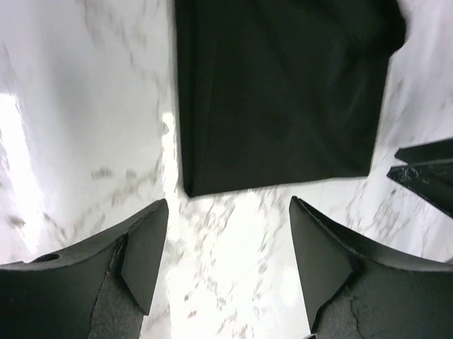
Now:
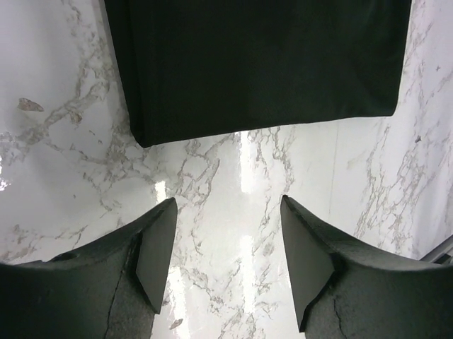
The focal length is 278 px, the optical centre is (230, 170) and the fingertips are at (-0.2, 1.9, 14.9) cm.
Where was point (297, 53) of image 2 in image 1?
[293, 143]
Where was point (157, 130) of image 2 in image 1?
[201, 186]
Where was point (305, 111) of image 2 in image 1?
[297, 176]
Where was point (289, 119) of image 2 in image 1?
[286, 180]
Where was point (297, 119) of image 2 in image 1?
[291, 180]
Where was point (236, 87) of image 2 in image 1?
[251, 165]
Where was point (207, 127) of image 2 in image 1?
[232, 185]
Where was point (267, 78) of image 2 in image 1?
[272, 158]
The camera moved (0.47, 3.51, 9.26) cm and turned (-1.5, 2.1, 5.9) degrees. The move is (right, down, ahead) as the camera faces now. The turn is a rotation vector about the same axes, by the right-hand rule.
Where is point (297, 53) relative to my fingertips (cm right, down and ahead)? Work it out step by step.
Match in image 1: (293, 143)
Lens distortion: small
With the camera's turn undone = (293, 143) rotated by (1.5, -2.1, -5.9) degrees = (279, 130)
Disparity in y = 130 - 53 = 77 px
Pixels from centre = 130 - 170 = -40 px
Depth = (focal length * move down - pixels from centre * move ahead) / disparity = (278 * 3.51 - (-40) * 9.26) / 77 = (975.78 - (-370.4)) / 77 = 1346.18 / 77 = 17.5 cm
Right of the camera ~ 4.3 cm
Down from the camera ~ -7.5 cm
From the fingertips = (right, down, depth) - fingertips = (4.3, -7.5, 17.5) - (-0.2, 1.9, 14.9) = (4.5, -9.4, 2.6) cm
Would the fingertips close on that exact spot? no
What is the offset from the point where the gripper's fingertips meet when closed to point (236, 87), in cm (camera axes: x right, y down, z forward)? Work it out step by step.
Match in image 1: (251, 165)
Lens distortion: small
With the camera's turn undone = (251, 165) rotated by (1.5, -2.1, -5.9) degrees = (240, 156)
Disparity in y = 156 - 87 = 69 px
Pixels from centre = 156 - 170 = -14 px
Depth = (focal length * move down - pixels from centre * move ahead) / disparity = (278 * 3.51 - (-14) * 9.26) / 69 = (975.78 - (-129.64)) / 69 = 1105.42 / 69 = 16.0 cm
Right of the camera = (x - centre x) * depth / focal length = (236 - 230) * 16.0 / 278 = 0.3 cm
Down from the camera = (y - centre y) * depth / focal length = (87 - 170) * 16.0 / 278 = -4.8 cm
From the fingertips = (right, down, depth) - fingertips = (0.3, -4.8, 16.0) - (-0.2, 1.9, 14.9) = (0.5, -6.7, 1.1) cm
Would the fingertips close on that exact spot? no
